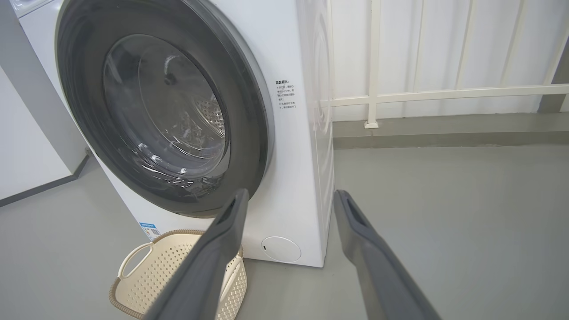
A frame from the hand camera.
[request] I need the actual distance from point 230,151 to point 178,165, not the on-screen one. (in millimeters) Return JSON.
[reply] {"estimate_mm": 207}
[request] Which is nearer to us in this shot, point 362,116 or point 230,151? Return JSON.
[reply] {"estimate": "point 230,151"}
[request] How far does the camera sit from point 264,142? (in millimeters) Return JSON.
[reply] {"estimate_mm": 365}
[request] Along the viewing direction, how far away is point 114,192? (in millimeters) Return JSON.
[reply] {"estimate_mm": 1118}
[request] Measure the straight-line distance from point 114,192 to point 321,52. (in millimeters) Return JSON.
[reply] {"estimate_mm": 1231}
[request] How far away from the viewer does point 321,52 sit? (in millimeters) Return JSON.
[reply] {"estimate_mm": 498}
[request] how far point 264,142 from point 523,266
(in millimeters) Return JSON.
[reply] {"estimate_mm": 675}
